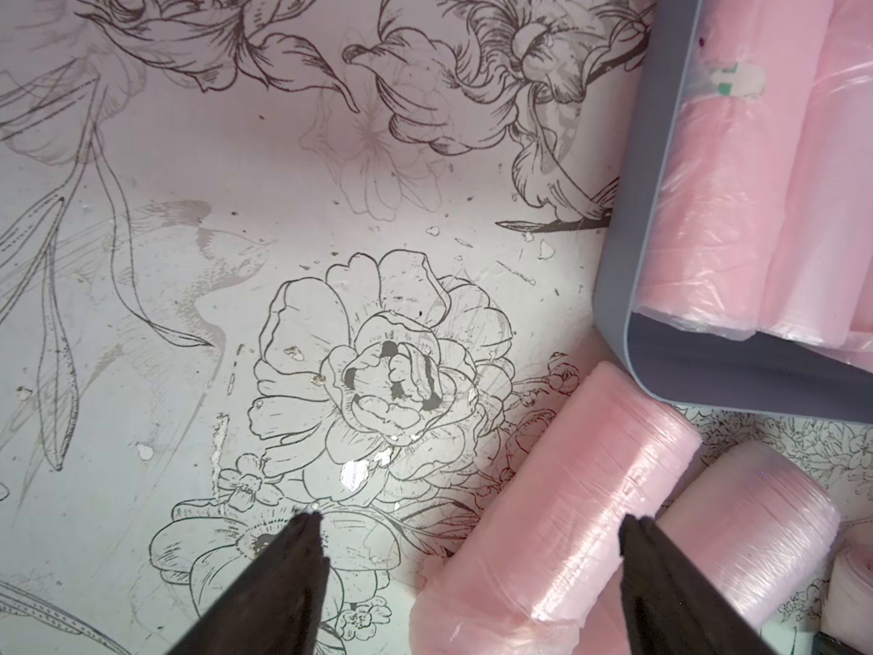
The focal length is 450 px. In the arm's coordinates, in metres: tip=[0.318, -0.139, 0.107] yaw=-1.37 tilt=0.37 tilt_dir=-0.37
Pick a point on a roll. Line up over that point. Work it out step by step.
Roll: pixel (499, 611)
Where the gripper would land: (429, 378)
Offset right in the image ≈ 0.020 m
Offset up in the image ≈ -0.069 m
Image right, in the arm's axes = (cos(yaw), sin(yaw)) = (cos(-1.37), sin(-1.37)) = (0.199, -0.980)
Image up, in the arm's axes = (-sin(yaw), cos(yaw)) = (0.980, 0.199)
Move = offset right · image right + offset up · image up = 0.020 · (0.199, -0.980) + (-0.069) · (0.980, 0.199) = (-0.064, -0.033) m
Target = tip + move = (0.318, -0.139) + (-0.064, -0.033) = (0.254, -0.172) m
Length of the move = √((-0.064)² + (-0.033)²) = 0.072 m
Lined up before the move (within 0.02 m)? 0.072 ≥ 0.02, so no
